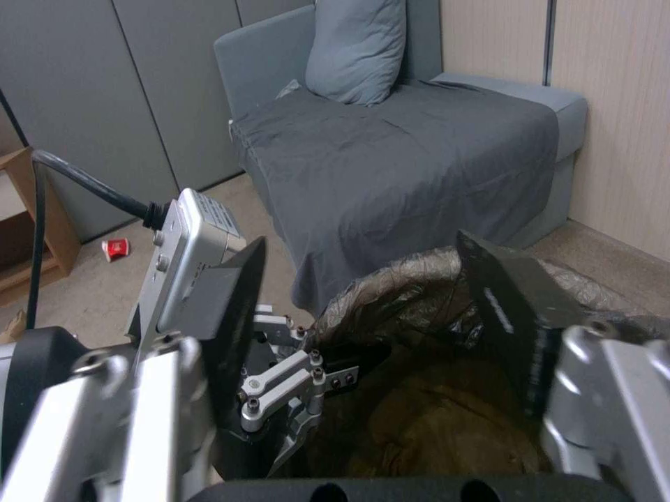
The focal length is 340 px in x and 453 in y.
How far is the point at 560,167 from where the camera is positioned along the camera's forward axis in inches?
35.34

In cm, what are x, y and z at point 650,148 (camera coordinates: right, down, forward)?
(72.6, -17.7, 77.8)

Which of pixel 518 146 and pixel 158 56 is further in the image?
pixel 158 56

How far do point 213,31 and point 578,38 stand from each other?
4.637 feet

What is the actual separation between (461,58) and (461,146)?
1.814 ft

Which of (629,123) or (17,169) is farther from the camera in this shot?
(17,169)

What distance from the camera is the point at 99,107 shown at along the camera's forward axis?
1.416 m

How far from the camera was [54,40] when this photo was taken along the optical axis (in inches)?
50.76

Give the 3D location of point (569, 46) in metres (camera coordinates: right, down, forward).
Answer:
(0.588, -0.387, 0.848)

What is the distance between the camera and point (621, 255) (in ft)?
2.886

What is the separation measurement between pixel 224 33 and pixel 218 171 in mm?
496

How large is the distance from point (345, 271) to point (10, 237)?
56.24 inches

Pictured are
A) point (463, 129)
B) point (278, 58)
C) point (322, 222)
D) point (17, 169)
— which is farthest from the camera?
point (278, 58)

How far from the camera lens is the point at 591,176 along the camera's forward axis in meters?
0.927

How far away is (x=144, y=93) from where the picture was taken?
148.5 centimetres

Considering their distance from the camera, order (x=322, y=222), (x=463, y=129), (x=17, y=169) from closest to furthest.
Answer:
1. (x=322, y=222)
2. (x=463, y=129)
3. (x=17, y=169)

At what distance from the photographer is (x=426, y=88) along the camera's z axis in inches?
45.14

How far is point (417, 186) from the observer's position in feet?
2.315

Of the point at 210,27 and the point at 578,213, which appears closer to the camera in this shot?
the point at 578,213

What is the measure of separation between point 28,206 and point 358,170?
129.8 centimetres

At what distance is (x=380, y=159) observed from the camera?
81.4cm

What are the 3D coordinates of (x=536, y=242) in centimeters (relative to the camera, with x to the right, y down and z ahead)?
(58.1, -1.7, 98.3)

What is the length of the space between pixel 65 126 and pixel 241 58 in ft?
2.506
